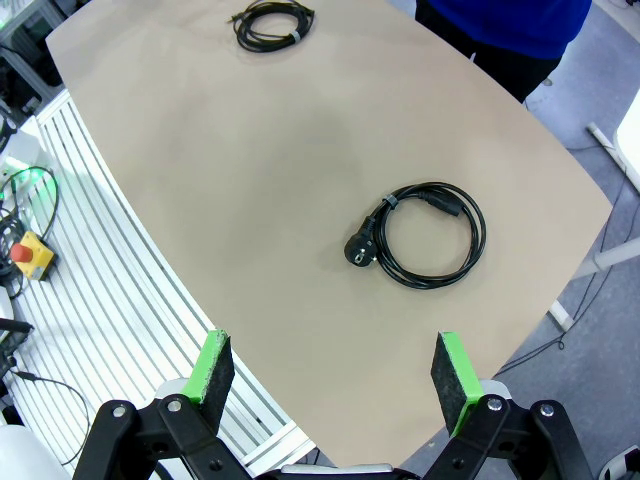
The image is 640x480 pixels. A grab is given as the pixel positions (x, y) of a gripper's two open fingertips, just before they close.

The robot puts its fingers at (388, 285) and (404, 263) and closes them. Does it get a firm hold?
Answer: Yes

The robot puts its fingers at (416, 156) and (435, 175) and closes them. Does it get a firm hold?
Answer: No

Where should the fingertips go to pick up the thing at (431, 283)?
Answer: [[376, 196], [398, 216]]

